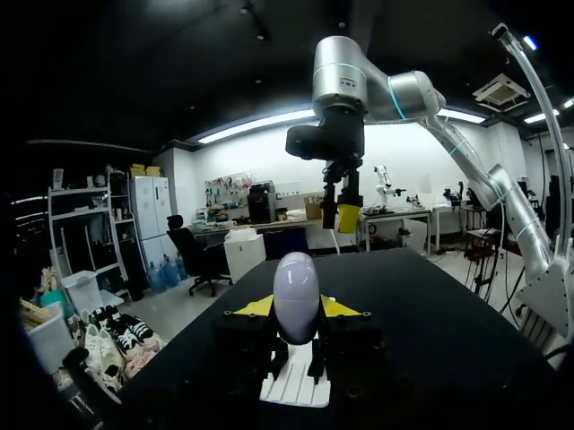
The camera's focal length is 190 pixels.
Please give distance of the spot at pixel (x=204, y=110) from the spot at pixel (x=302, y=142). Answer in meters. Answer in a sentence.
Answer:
The distance of the spot at pixel (x=204, y=110) from the spot at pixel (x=302, y=142) is about 3.9 metres.
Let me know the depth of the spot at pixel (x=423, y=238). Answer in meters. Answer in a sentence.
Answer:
The distance from the camera to the spot at pixel (x=423, y=238) comes out to 2.4 metres.
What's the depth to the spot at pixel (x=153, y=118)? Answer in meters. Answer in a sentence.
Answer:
The spot at pixel (x=153, y=118) has a depth from the camera of 2.5 metres.
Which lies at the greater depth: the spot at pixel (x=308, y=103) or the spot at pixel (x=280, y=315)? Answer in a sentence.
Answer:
Between the spot at pixel (x=280, y=315) and the spot at pixel (x=308, y=103), the one that lies farther from the camera is the spot at pixel (x=308, y=103).
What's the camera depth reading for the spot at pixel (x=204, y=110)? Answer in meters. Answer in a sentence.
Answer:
The spot at pixel (x=204, y=110) appears at a camera distance of 2.9 metres.
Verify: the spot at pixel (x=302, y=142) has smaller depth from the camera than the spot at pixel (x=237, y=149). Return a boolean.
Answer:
true
